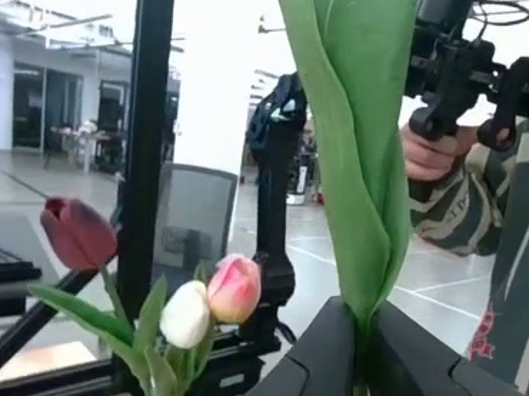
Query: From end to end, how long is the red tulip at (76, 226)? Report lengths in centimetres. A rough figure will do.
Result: 5 cm
